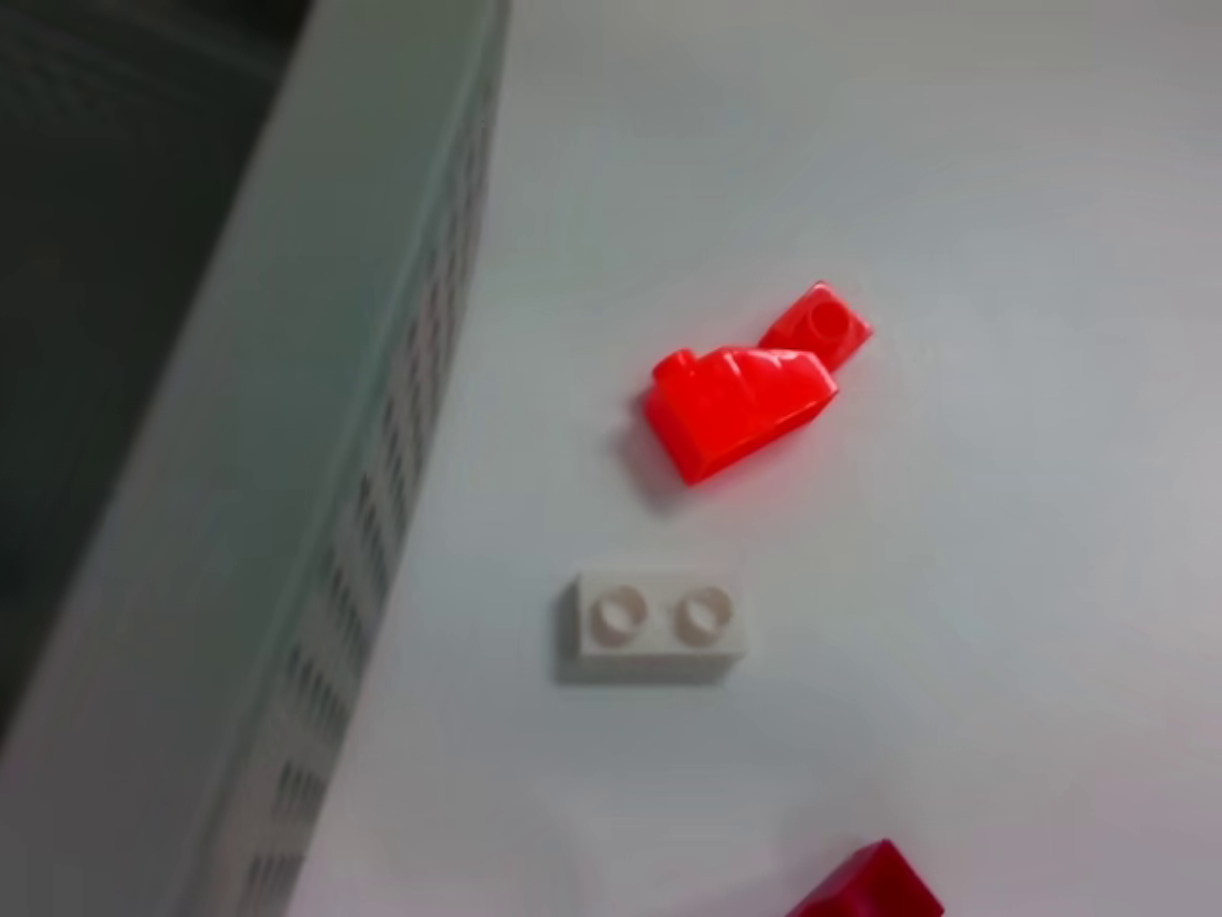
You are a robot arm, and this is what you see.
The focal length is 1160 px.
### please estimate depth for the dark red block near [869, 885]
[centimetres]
About 19.8 cm from the camera.

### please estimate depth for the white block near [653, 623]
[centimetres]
About 21.2 cm from the camera.

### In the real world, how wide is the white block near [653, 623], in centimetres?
Maybe 2.1 cm.

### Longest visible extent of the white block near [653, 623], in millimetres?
Approximately 30 mm.

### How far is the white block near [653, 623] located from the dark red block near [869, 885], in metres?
Around 0.057 m, point to point.

